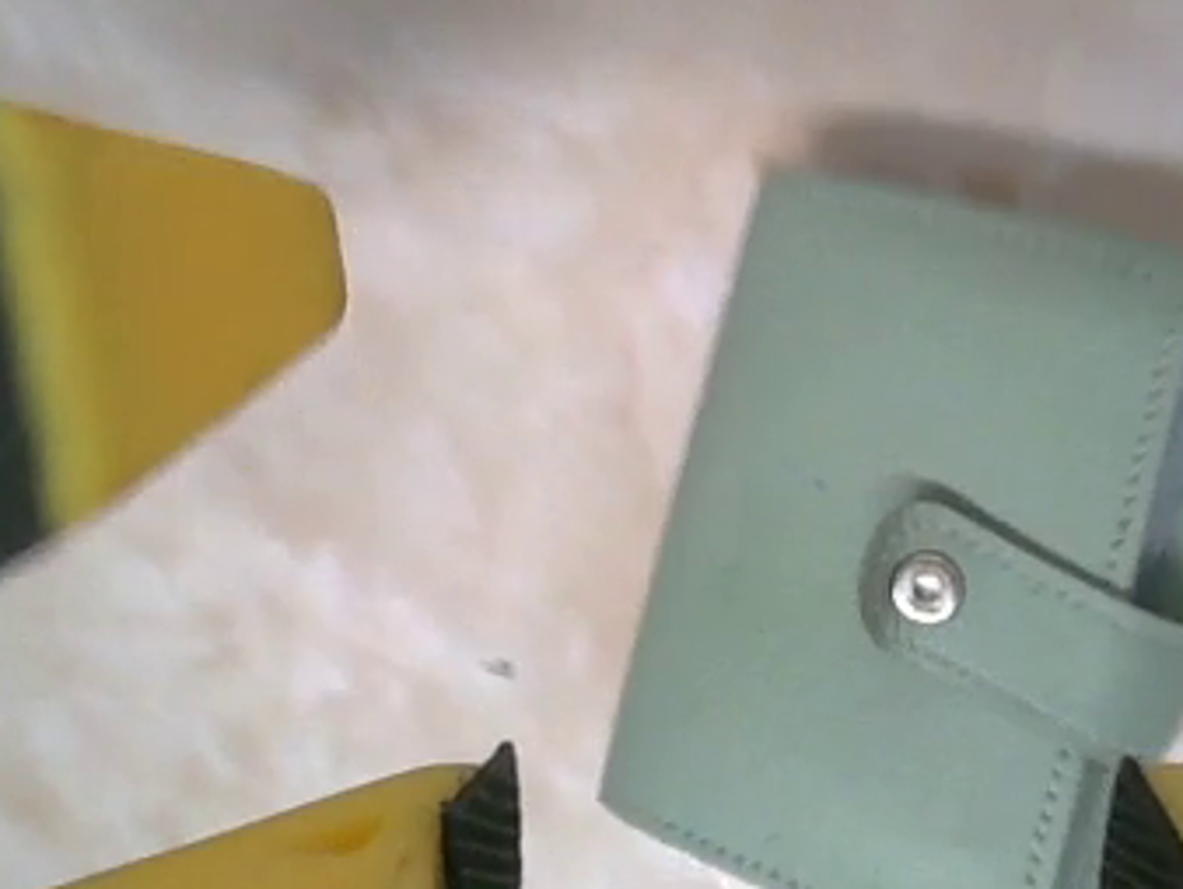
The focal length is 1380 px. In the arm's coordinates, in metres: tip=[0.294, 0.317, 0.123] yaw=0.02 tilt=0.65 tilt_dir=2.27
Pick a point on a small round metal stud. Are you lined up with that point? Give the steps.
Small round metal stud: pixel (922, 589)
Spot straight below the gripper: (1126, 605)
Gap right in the image ≈ -0.027 m
Gap up in the image ≈ 0.001 m
Image right, in the arm's axes = (cos(yaw), sin(yaw)) = (cos(0.02), sin(0.02)) = (1.000, 0.020)
Image up, in the arm's axes = (-sin(yaw), cos(yaw)) = (-0.020, 1.000)
Move = gap right × image right + gap up × image up = -0.027 × (1.000, 0.020) + 0.001 × (-0.020, 1.000) = (-0.027, 0.000) m
Goal = tip + move = (0.294, 0.317) + (-0.027, 0.000) = (0.267, 0.317) m
Distance to move = √((-0.027)² + 0.000²) = 0.027 m
Lined up (within 0.02 m)? 0.027 ≥ 0.02, so no
